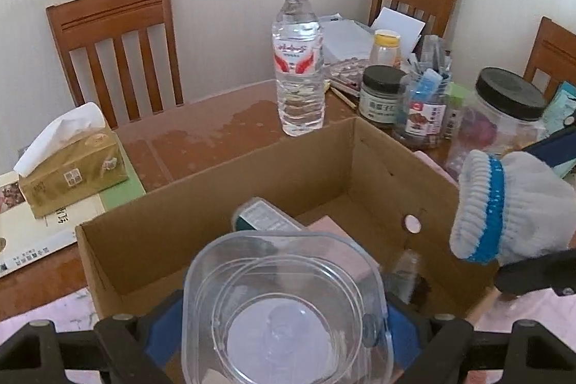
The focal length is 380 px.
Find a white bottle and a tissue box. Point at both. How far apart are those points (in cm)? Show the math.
White bottle: at (295, 29), depth ≈ 43.4 cm
Tissue box: at (79, 170), depth ≈ 39.7 cm
Offset across the image ≈ 30.7 cm
Depth offset = 43.4 - 39.7 = 3.7 cm
Straight-line distance = √(offset across the image² + depth offset²) = √(30.7² + 3.7²) = 30.9 cm
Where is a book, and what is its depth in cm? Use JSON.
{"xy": [13, 237], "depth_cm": 37.5}
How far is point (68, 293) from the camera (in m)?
0.350
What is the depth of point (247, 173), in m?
0.346
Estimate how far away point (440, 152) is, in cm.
52.0
